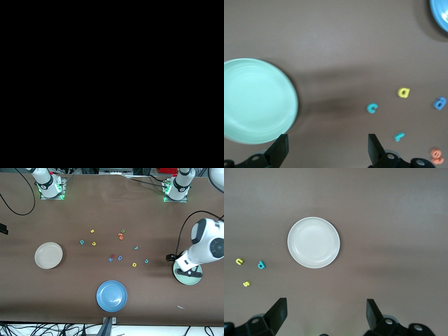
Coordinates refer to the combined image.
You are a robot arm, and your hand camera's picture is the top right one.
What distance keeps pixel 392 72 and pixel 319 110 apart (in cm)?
20.6

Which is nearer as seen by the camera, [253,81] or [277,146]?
[277,146]

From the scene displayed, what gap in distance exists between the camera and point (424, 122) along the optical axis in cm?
37.4

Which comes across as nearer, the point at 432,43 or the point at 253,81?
the point at 253,81

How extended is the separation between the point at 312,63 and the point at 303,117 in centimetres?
13.8

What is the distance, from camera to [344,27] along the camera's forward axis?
0.307 m

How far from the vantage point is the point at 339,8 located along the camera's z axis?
0.979 ft

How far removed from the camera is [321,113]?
1.130 ft

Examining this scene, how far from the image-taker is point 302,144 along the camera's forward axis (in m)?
0.357

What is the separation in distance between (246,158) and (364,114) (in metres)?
0.331

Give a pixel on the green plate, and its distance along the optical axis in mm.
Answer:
(255,101), 317 mm

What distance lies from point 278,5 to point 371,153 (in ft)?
1.068

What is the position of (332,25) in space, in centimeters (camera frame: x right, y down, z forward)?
(-1.0, -13.5, 30.5)

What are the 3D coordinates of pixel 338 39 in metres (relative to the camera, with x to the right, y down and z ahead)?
(0.003, -0.105, 0.312)

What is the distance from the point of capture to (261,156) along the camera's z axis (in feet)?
0.348

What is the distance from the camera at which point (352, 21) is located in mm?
306

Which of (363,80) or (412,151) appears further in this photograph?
(412,151)

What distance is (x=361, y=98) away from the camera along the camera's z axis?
0.345 metres
